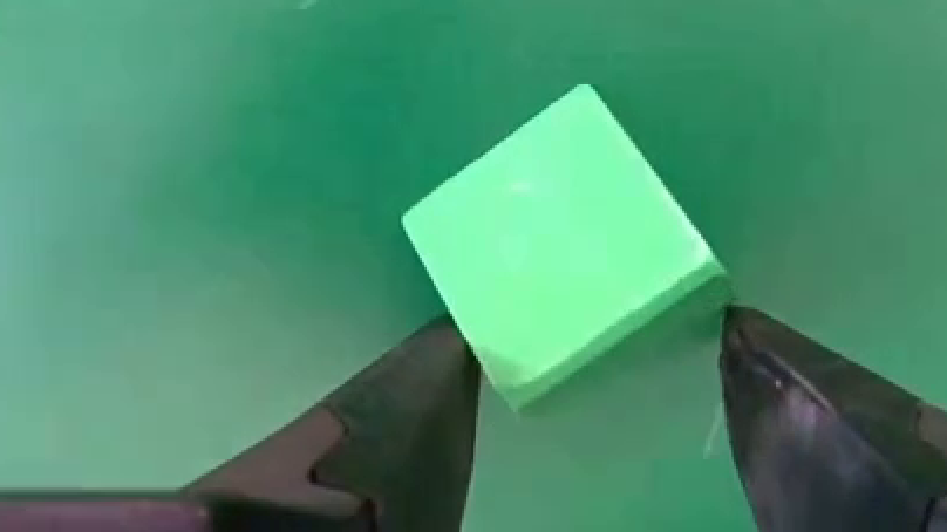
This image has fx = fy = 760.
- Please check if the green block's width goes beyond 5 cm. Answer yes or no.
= no
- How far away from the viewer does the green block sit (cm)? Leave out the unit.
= 9
